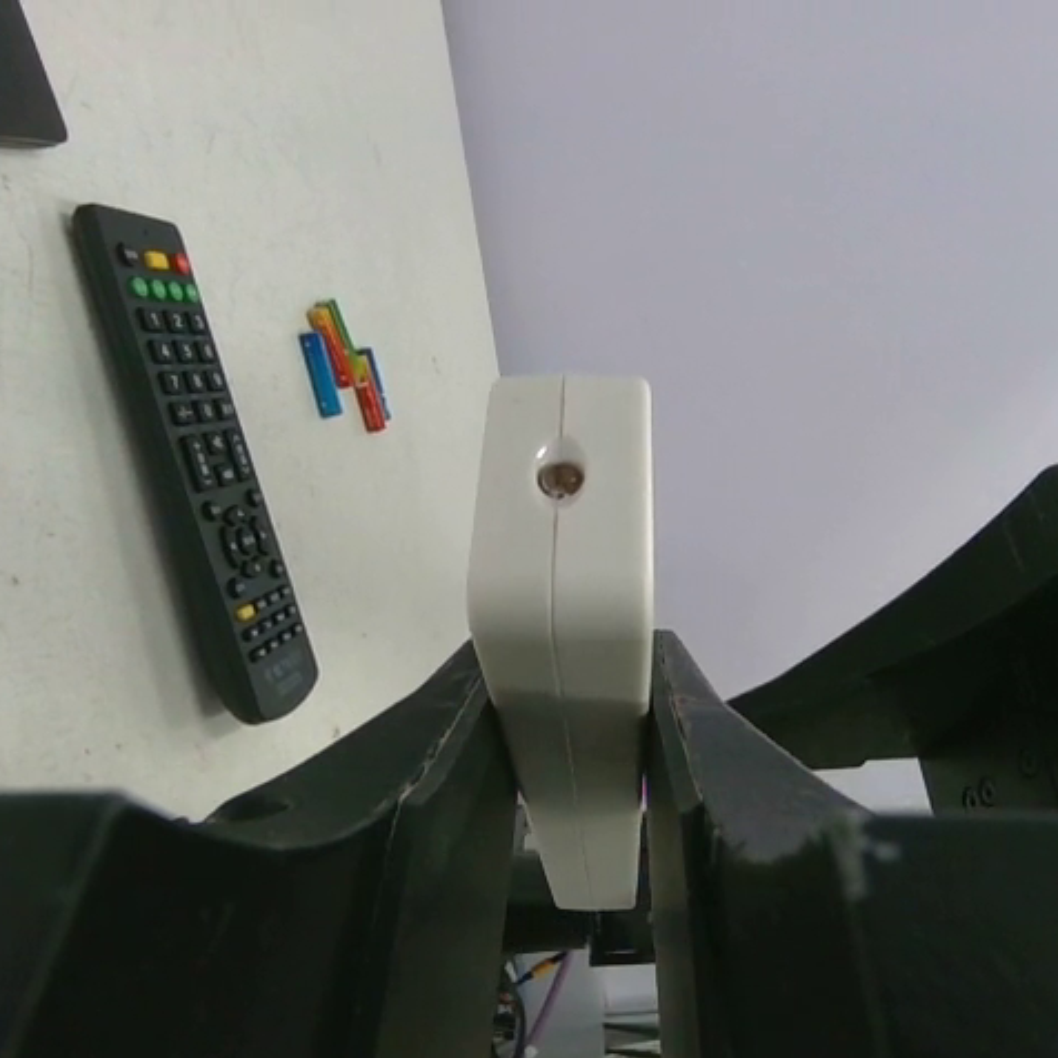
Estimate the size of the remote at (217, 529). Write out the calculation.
Real span ~ 18.0 cm
Endpoints: (116, 209), (276, 716)
Apparent span = sqrt((276 - 116)**2 + (716 - 209)**2) = 532 px
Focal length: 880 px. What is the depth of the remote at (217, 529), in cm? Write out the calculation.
Depth = focal length * real span / apparent span = 880 * 18.0 / 532 = 29.8 cm
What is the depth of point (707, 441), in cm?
81.6
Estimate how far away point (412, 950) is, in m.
0.069
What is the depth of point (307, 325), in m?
0.444
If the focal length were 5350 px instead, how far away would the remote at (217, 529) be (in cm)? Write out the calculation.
Depth = focal length * real span / apparent span = 5350 * 18.0 / 532 = 181.0 cm
